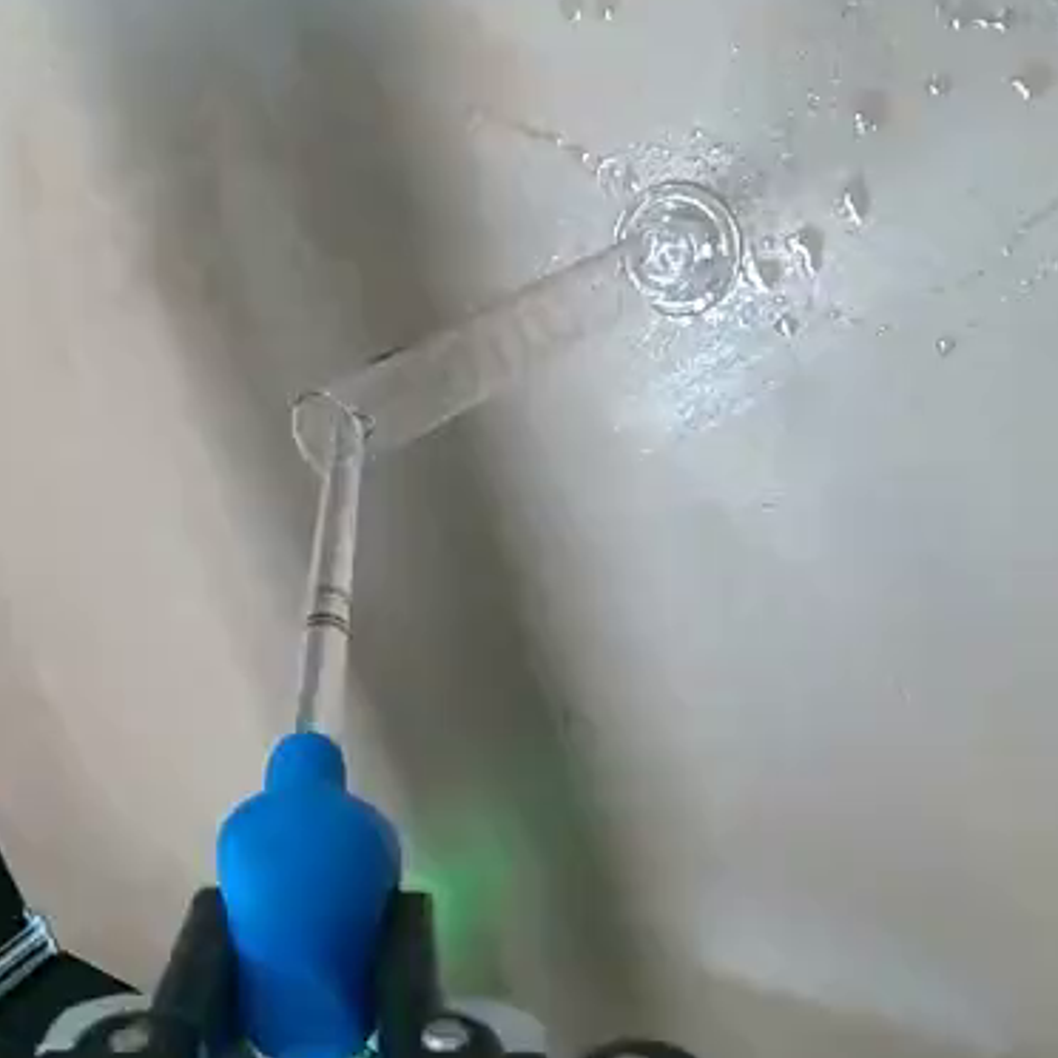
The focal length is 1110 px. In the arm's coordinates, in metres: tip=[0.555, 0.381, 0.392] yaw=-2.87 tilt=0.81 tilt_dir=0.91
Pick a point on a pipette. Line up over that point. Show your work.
Pipette: at (311, 837)
Going straight down, the gripper lands at: (1033, 267)
Offset right in the picture ≈ 0.002 m
Offset up in the picture ≈ 0.024 m, after correcting for the viewing angle (in raw pixels, the point is below the landing spot)
Picture right, in the arm's axes = (cos(yaw), sin(yaw)) = (cos(-2.87), sin(-2.87)) = (-0.963, -0.268)
Picture up, in the arm's axes = (-sin(yaw), cos(yaw)) = (0.268, -0.963)
Move = offset right · picture right + offset up · picture up = 0.002 · (-0.963, -0.268) + 0.024 · (0.268, -0.963) = (0.005, -0.024) m
New position = tip + move = (0.555, 0.381) + (0.005, -0.024) = (0.560, 0.357) m
Length of the move = √(0.005² + (-0.024)²) = 0.025 m
Already lined up (within 0.02 m)? 0.025 ≥ 0.02, so no
